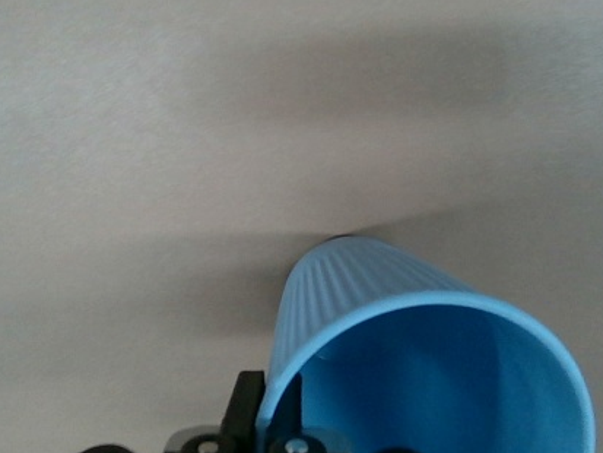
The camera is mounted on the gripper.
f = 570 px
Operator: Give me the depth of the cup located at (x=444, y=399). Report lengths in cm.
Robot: 20.0
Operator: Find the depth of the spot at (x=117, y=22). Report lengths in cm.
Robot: 20.7
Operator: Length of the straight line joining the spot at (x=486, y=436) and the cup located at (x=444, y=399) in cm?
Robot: 2.7
